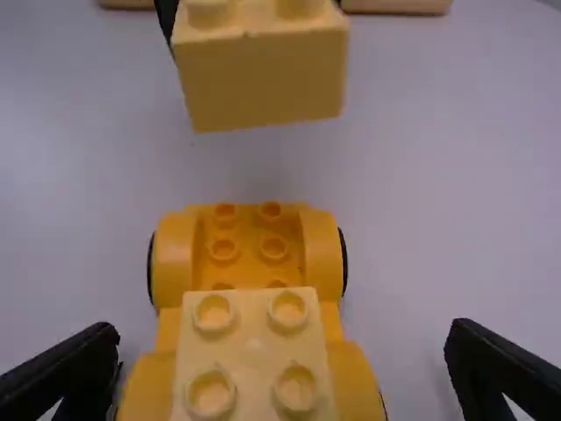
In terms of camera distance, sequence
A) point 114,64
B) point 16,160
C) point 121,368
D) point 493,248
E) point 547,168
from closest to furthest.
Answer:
point 121,368, point 493,248, point 16,160, point 547,168, point 114,64

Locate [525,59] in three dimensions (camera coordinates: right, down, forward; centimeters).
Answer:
(21.6, -13.7, 30.1)

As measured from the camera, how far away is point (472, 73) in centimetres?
27.3

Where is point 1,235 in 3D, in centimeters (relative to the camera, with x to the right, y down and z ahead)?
(-11.4, 0.8, 13.8)

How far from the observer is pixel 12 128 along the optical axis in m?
0.188

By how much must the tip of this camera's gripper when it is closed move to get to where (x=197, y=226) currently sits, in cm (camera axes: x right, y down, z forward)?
(-2.8, -3.1, 1.7)

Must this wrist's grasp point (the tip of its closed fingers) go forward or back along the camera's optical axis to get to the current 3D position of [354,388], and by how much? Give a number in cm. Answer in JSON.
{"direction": "back", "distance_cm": 2.1}

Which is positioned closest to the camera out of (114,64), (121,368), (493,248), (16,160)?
(121,368)

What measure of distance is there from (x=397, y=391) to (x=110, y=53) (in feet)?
0.946

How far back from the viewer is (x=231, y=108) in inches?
2.83

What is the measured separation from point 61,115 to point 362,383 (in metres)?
0.214

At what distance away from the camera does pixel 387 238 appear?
0.148 m

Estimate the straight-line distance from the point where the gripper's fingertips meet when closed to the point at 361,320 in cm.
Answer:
3.8

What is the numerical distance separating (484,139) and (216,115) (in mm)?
193

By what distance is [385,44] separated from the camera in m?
0.303

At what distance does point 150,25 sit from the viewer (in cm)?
30.2

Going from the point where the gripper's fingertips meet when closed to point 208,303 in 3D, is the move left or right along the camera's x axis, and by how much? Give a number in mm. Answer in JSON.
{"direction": "left", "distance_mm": 18}

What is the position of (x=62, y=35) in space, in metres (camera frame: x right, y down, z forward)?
(-0.179, -0.146, 0.278)

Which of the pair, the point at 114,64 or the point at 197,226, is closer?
the point at 197,226

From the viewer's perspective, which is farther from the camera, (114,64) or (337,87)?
(114,64)

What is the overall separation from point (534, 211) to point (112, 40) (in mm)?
314

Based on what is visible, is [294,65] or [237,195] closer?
[294,65]

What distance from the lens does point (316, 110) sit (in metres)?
0.075

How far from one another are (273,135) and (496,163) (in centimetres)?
12.6

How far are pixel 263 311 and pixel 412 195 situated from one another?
0.116 metres

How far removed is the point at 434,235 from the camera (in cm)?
15.1

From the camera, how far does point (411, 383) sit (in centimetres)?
10.8
